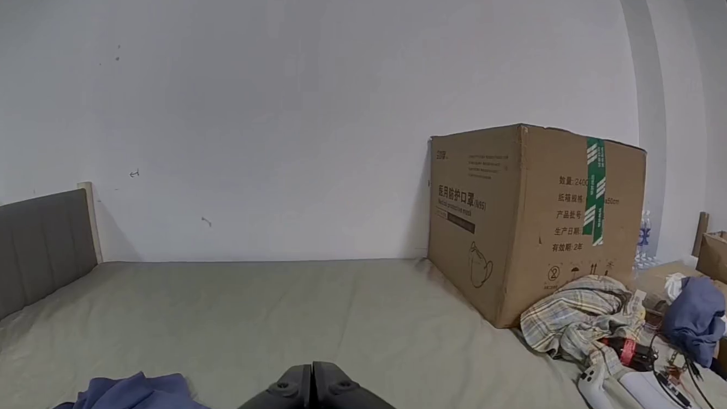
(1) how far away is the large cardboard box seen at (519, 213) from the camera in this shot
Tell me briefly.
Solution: 605 mm from the camera.
